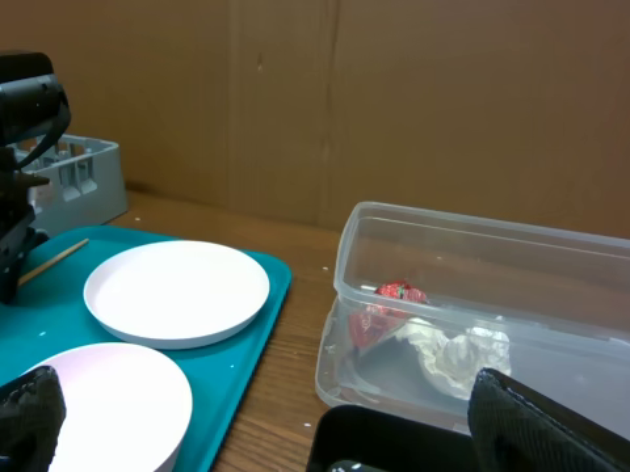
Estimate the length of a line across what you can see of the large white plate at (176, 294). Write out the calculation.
Actual size ≈ 18.0 cm
Edges: (84, 295), (268, 295)
Size in the image = 268 - 84 = 184 px
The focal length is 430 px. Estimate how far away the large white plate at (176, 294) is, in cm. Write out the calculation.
Depth = focal length * actual size / size in the image = 430 * 18.0 / 184 = 42.1 cm
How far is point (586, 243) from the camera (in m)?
0.386
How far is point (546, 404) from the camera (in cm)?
7.3
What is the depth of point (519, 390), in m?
0.079
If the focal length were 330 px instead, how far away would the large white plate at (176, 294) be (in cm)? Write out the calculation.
Depth = focal length * actual size / size in the image = 330 * 18.0 / 184 = 32.3 cm
